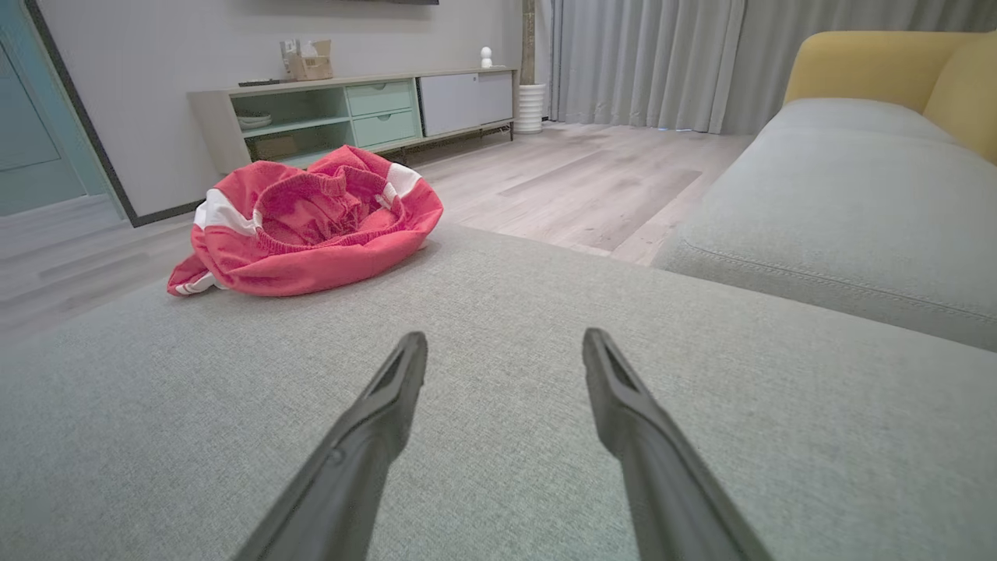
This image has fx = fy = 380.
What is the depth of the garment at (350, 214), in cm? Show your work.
Physical size ≈ 24.1 cm
Endpoints: (192, 244), (438, 198)
Size in the image = sqrt((438 - 192)^2 + (244 - 198)^2) = 250 px
Distance = focal length * physical size / size in the image = 380 * 24.1 / 250 = 36.6 cm
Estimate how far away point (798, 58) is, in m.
2.02
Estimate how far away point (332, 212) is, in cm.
37.7
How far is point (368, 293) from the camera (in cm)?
33.6
